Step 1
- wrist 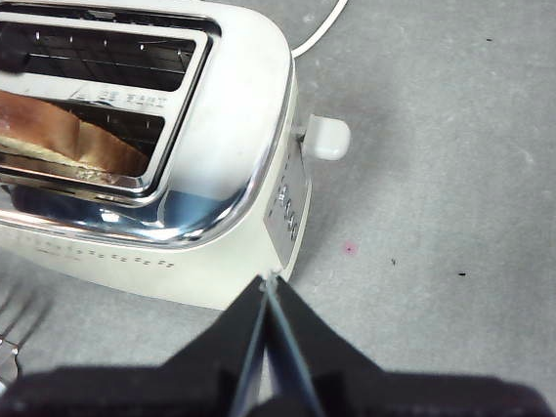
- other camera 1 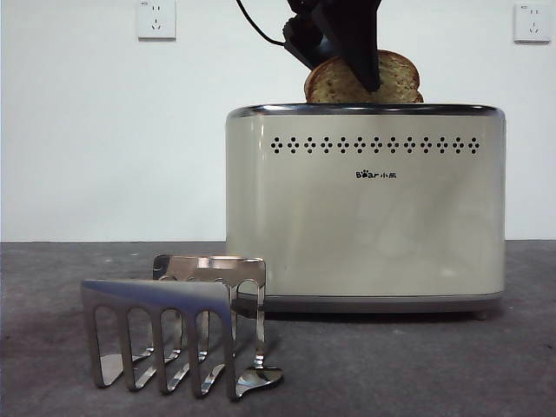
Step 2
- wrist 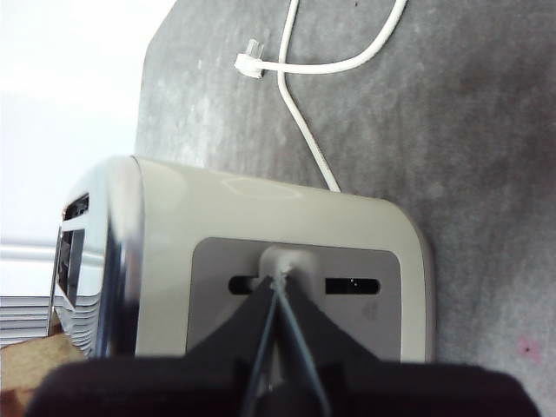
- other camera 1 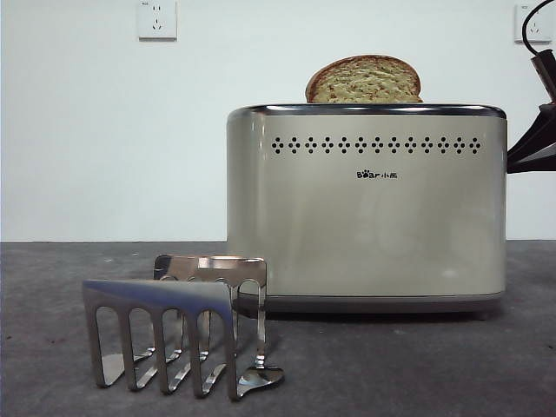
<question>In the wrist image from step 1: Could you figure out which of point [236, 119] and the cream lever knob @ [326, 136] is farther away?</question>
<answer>Farther: the cream lever knob @ [326, 136]</answer>
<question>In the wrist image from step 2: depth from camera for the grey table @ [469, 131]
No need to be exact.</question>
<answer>That's 23 centimetres.</answer>
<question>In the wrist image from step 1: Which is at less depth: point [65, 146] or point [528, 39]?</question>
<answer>Point [65, 146] is closest.</answer>
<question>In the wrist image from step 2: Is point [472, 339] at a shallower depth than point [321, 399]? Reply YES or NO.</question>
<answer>NO.</answer>
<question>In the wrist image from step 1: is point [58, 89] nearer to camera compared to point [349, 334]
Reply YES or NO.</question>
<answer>YES.</answer>
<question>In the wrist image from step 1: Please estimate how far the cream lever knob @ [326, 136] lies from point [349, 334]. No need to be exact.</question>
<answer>Around 17 centimetres, point to point.</answer>
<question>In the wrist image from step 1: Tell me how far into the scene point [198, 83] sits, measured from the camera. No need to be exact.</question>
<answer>That's 24 centimetres.</answer>
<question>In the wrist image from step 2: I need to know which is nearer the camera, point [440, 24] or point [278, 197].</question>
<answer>Point [278, 197] is the nearer one.</answer>
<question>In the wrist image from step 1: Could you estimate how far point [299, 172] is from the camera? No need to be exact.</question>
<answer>Maybe 30 centimetres.</answer>
